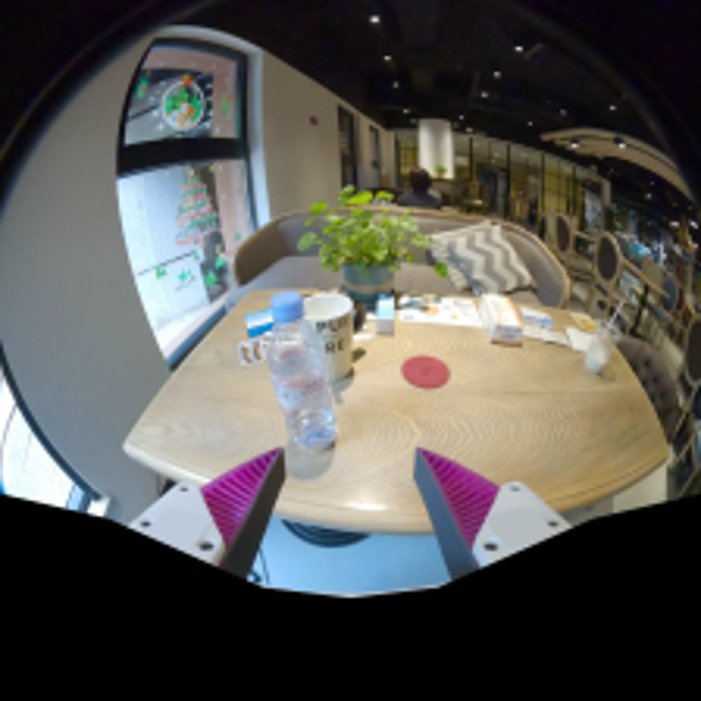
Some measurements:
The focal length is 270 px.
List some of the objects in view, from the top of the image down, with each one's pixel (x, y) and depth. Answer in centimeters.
- patterned cushion: [439, 242], 139.3 cm
- green potted plant: [367, 248], 58.9 cm
- grey sofa: [270, 258], 154.2 cm
- patterned cushion: [483, 258], 123.7 cm
- wooden chair: [577, 264], 209.5 cm
- small blue white box: [386, 305], 61.2 cm
- white cardboard box: [499, 314], 55.0 cm
- white mug: [330, 317], 39.7 cm
- small blue white box: [258, 323], 60.0 cm
- clear plastic water bottle: [295, 355], 26.9 cm
- red round coaster: [420, 370], 48.6 cm

